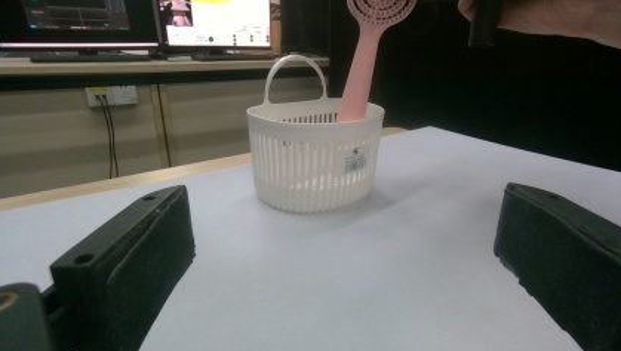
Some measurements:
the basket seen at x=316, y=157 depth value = 316 mm
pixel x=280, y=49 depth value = 2099 mm
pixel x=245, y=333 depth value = 204 mm
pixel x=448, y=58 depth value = 1171 mm
